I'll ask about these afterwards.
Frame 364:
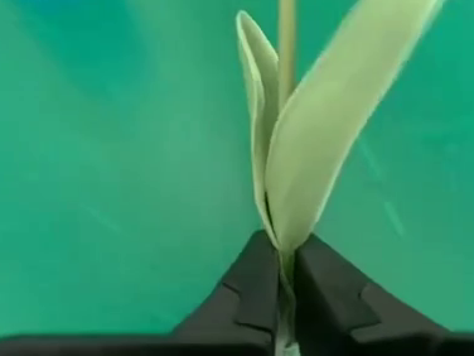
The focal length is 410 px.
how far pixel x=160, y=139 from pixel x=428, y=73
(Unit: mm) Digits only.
122
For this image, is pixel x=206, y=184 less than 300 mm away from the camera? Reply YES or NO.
YES
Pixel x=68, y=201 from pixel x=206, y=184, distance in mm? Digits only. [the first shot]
58
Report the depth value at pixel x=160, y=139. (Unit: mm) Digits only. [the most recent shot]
178
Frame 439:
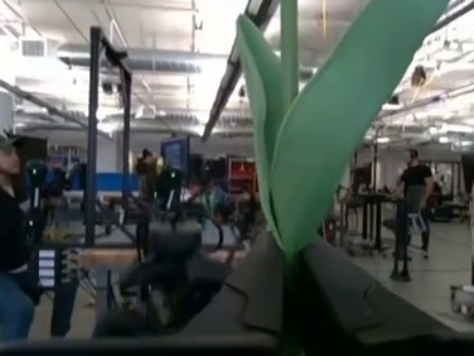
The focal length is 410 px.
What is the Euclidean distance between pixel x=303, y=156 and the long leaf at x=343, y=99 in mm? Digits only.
15
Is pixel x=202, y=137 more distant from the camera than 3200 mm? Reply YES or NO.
YES
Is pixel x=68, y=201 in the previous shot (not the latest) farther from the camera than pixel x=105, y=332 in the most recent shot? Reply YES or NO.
NO
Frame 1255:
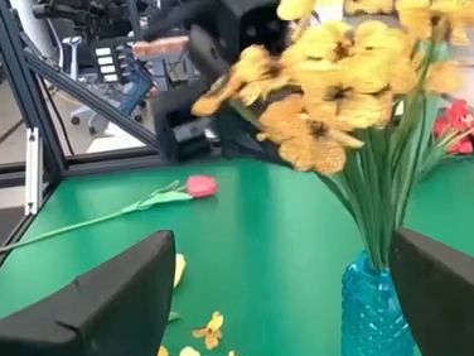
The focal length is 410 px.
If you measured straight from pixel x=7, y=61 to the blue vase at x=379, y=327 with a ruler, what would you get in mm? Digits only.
681
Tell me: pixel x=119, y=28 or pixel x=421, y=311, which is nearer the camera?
pixel x=421, y=311
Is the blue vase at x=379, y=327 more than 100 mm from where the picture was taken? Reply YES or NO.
YES
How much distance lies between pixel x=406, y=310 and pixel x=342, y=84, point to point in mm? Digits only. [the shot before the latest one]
47
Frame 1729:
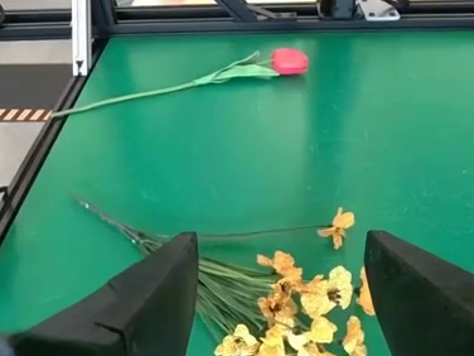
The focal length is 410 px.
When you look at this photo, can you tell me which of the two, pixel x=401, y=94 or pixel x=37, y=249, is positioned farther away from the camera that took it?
pixel x=401, y=94
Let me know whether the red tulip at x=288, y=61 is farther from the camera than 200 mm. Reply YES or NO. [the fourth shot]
YES
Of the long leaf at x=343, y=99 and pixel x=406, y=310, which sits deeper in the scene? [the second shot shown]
long leaf at x=343, y=99
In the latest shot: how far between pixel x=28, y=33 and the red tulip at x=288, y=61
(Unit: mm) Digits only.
438
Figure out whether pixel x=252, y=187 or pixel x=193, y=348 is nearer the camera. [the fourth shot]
pixel x=193, y=348
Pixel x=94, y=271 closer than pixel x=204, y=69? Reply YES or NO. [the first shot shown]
YES
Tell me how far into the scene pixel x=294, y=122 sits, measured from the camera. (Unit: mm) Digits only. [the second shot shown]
89
